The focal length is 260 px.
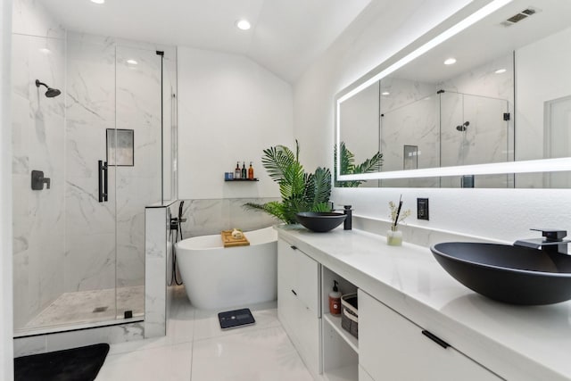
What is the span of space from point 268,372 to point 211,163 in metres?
2.29

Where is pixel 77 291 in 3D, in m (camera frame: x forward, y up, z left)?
(2.54, -0.97, 2.00)

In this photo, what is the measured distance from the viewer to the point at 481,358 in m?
0.59

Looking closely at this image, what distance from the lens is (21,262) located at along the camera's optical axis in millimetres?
2041

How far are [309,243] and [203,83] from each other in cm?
255

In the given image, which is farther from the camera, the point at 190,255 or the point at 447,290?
the point at 190,255

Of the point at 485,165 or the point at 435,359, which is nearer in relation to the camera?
the point at 435,359

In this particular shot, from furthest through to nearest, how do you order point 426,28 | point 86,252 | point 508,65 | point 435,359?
point 86,252, point 426,28, point 508,65, point 435,359

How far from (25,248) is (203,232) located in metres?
1.51

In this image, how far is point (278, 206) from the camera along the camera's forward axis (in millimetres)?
2422

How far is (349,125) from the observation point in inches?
88.7

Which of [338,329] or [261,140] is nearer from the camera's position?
[338,329]

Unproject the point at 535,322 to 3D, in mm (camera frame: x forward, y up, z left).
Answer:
(619, -309, -586)

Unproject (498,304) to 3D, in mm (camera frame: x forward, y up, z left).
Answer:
(712, -308, -573)

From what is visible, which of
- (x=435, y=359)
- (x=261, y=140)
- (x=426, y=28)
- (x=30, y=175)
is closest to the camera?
(x=435, y=359)

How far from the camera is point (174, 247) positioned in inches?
102

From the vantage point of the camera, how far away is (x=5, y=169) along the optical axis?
0.52m

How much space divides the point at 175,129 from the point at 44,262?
1.75m

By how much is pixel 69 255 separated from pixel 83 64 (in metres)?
1.88

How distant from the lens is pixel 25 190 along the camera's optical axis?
2.08 m

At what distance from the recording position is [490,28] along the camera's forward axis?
1.16 meters

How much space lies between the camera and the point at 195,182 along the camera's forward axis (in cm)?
315

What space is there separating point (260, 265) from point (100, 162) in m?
1.85
